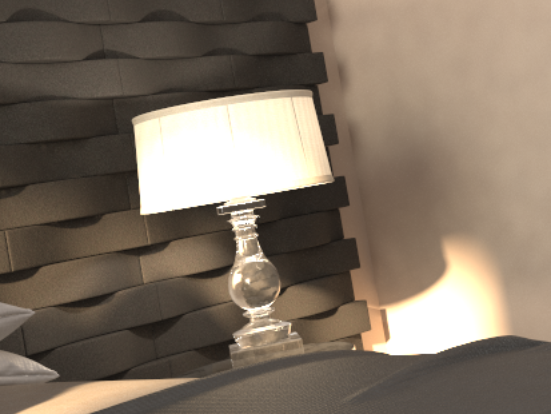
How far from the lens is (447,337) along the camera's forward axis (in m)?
3.74

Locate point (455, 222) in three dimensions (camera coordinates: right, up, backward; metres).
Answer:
(0.56, -0.05, -3.65)

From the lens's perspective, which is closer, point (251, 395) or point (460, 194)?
point (251, 395)

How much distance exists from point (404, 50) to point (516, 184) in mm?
586

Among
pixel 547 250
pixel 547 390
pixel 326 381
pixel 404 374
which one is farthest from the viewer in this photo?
pixel 547 250

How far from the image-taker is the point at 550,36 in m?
3.31

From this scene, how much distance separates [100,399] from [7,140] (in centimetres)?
135

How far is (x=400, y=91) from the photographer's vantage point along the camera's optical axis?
3.74 m

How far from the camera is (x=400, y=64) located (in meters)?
3.73

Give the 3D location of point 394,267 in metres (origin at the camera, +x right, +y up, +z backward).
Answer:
(0.39, -0.20, -3.86)

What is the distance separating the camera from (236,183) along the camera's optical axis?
268 cm

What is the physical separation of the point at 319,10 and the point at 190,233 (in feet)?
3.24

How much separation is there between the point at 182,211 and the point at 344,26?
95cm

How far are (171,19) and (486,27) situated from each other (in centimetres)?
92

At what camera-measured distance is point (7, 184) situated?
2922mm

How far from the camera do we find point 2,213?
9.68ft

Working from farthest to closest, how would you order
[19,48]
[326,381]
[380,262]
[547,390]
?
[380,262], [19,48], [326,381], [547,390]

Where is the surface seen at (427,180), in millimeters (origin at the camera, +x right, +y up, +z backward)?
(480, 81, -3712)

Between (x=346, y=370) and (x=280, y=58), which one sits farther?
(x=280, y=58)

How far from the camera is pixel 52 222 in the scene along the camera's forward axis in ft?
9.88

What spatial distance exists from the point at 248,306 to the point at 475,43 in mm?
1173

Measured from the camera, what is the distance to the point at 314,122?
9.30 feet

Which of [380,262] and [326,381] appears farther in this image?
[380,262]
